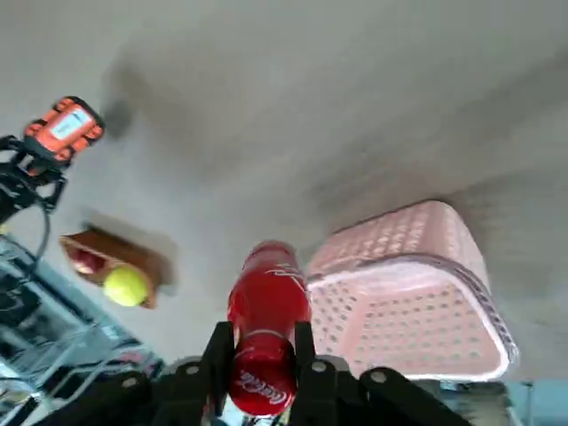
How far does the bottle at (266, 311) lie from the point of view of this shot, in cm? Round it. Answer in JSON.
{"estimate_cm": 17}
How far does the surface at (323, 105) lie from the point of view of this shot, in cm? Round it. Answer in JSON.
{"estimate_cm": 47}
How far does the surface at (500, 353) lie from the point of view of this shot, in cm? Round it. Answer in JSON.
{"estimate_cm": 37}
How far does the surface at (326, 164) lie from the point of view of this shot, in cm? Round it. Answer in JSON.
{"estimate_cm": 53}
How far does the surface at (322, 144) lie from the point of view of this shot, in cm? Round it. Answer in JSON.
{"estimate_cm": 51}
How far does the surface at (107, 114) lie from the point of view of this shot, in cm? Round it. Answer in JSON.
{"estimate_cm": 64}
